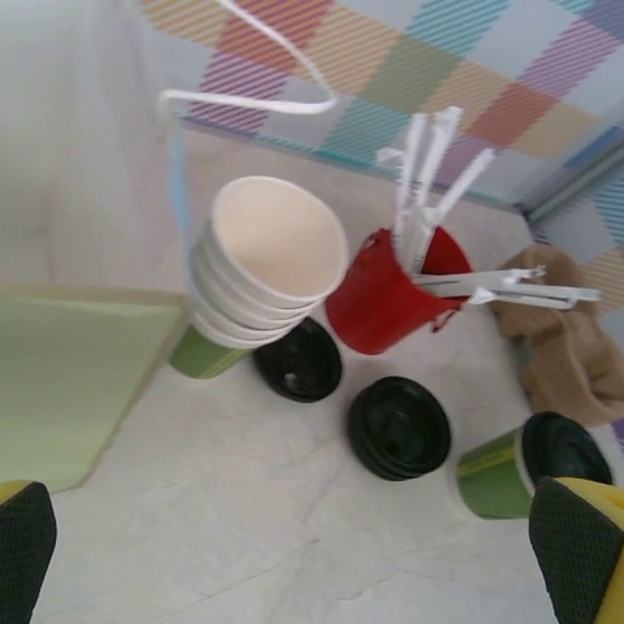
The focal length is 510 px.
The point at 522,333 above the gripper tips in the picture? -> Yes.
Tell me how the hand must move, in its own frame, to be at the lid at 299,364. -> Right by 1.1 centimetres, down by 17.6 centimetres and forward by 33.4 centimetres.
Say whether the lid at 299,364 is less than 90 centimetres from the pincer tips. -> Yes.
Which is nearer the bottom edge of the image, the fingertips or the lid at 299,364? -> The fingertips.
